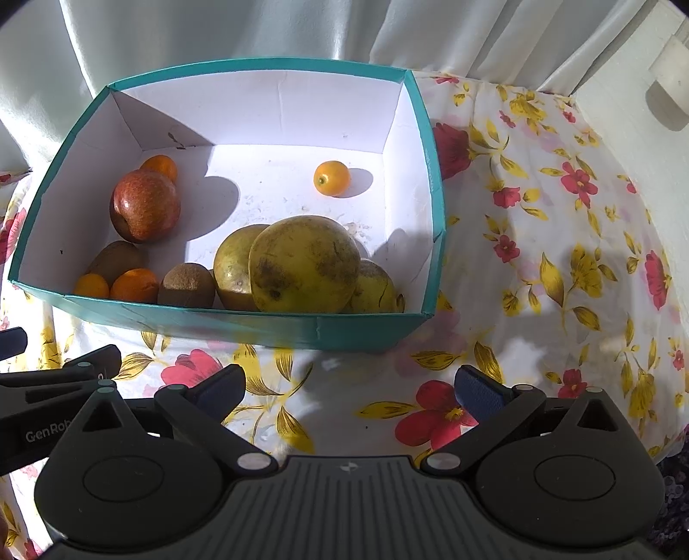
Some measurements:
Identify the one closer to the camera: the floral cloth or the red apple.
red apple
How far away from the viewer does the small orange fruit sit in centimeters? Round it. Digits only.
27
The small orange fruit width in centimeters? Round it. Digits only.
3
